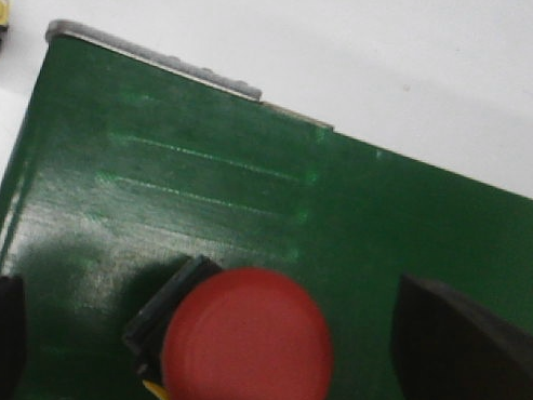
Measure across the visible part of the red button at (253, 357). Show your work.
Physical span ~ 3.7 cm
Edges: (167, 389), (328, 331)
Span in pixels = sqrt((328 - 167)**2 + (389 - 331)**2) = 171 px
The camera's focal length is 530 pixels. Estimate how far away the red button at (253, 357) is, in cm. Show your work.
Distance = focal length * physical span / span in pixels = 530 * 3.7 / 171 = 11.5 cm
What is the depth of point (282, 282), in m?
0.117
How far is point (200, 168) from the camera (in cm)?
19.3
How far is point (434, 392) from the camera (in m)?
0.089
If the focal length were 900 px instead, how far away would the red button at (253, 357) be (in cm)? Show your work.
Distance = focal length * physical span / span in pixels = 900 * 3.7 / 171 = 19.5 cm
